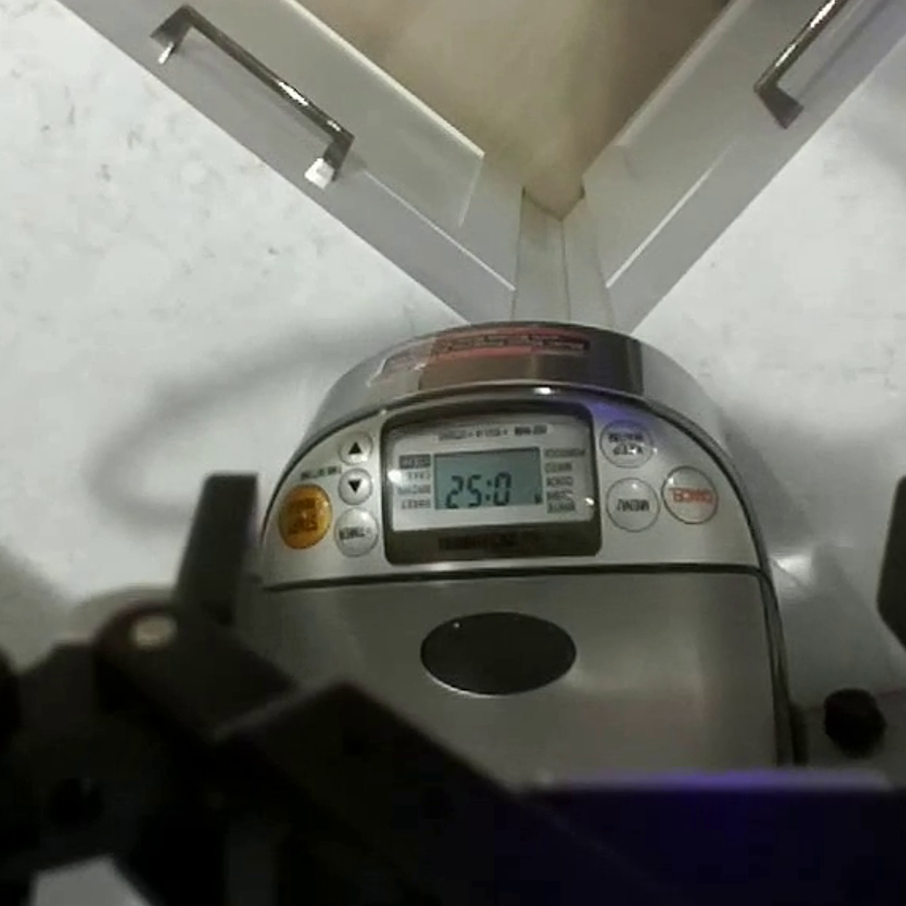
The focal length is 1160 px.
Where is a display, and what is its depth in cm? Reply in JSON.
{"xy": [493, 475], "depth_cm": 46.1}
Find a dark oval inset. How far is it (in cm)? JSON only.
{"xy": [493, 653], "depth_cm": 44.7}
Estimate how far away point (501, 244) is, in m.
0.951
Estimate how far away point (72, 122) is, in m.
0.608
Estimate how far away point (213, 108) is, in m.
0.612
